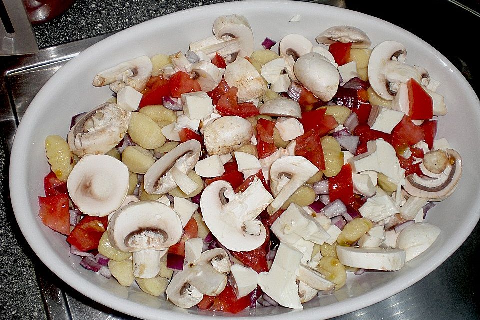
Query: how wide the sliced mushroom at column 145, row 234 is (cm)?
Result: roughly 4.8 centimeters
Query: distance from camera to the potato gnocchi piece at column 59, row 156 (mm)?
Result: roughly 426 millimeters
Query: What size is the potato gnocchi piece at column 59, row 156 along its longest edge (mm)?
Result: roughly 31 millimeters
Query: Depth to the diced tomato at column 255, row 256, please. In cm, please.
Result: roughly 42.7 centimeters
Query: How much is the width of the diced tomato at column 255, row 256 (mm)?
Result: roughly 20 millimeters
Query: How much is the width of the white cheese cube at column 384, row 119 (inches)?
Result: roughly 0.7 inches
